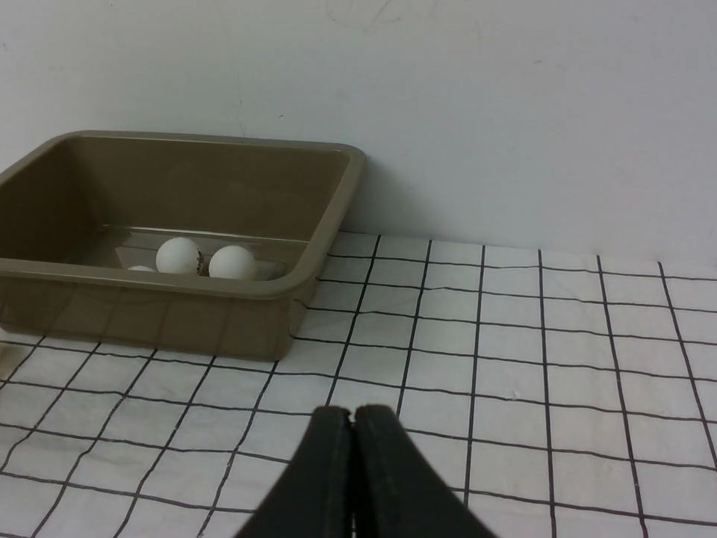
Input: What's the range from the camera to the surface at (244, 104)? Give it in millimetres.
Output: The surface at (244, 104) sits about 603 millimetres away.
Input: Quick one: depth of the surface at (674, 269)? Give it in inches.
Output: Looks like 23.1 inches.
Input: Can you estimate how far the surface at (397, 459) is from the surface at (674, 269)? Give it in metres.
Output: Somewhere around 0.559 metres.
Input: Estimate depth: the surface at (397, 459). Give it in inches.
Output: I'd estimate 3.7 inches.
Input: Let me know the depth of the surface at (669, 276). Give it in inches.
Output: 22.8 inches from the camera.
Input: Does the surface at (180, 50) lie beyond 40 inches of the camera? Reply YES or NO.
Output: NO
